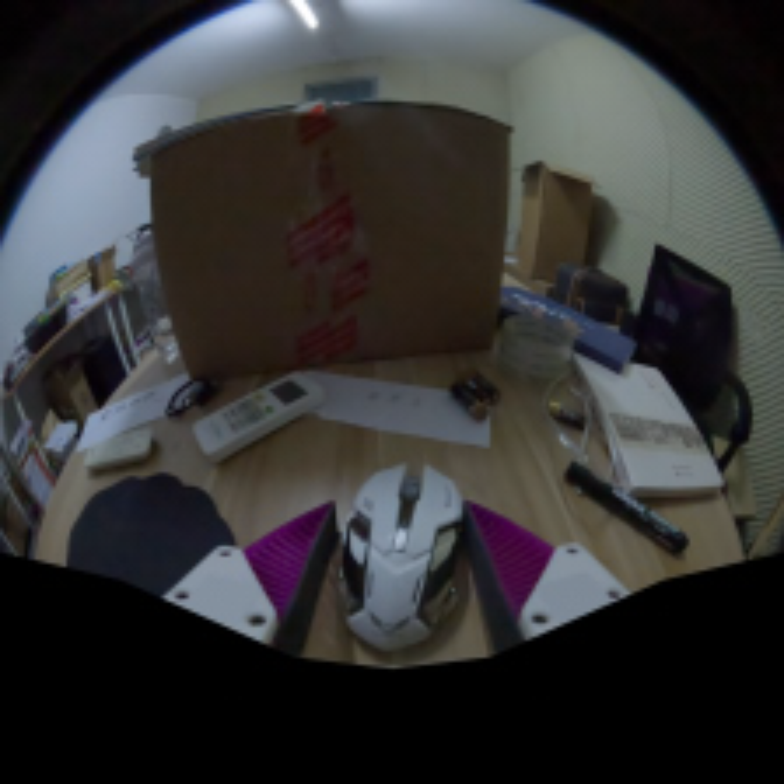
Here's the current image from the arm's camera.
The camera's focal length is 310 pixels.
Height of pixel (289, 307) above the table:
8.3 centimeters
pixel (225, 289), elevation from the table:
11.6 centimeters
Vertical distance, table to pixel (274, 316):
7.4 centimeters
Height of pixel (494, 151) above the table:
26.2 centimeters
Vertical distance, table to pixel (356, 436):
0.0 centimeters
